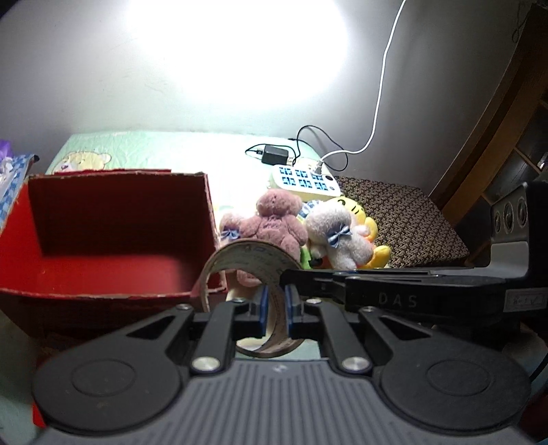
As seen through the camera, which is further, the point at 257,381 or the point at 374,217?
the point at 374,217

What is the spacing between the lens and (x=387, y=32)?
0.57 metres

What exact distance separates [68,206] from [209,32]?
0.51 meters

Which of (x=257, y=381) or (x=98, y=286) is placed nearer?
(x=257, y=381)

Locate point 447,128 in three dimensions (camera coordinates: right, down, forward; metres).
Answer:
(0.789, -0.472, 0.967)

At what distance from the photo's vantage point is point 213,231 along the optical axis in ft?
0.92

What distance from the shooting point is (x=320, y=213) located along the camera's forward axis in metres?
0.39

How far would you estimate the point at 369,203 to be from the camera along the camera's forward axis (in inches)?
36.96

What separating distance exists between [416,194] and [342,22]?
92.5 centimetres

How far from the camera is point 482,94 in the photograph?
844mm

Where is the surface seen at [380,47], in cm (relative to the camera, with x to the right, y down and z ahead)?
(31.0, -57.0, 61.5)

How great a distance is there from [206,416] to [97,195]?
14.49 inches

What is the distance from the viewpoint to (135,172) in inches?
11.82

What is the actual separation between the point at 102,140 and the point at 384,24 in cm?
88.1

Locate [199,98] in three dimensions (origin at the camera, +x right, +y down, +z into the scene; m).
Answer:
(-0.227, -0.351, 0.606)

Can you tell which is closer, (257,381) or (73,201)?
(257,381)

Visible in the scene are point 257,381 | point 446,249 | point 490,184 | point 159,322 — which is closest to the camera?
point 257,381

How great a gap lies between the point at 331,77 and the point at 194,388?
814mm

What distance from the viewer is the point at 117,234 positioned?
360 millimetres

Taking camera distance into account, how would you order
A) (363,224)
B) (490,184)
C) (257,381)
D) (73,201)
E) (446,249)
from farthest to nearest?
(490,184), (446,249), (363,224), (73,201), (257,381)

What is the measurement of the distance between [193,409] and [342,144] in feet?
3.10

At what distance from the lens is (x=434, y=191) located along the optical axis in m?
1.31

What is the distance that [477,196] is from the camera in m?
1.15
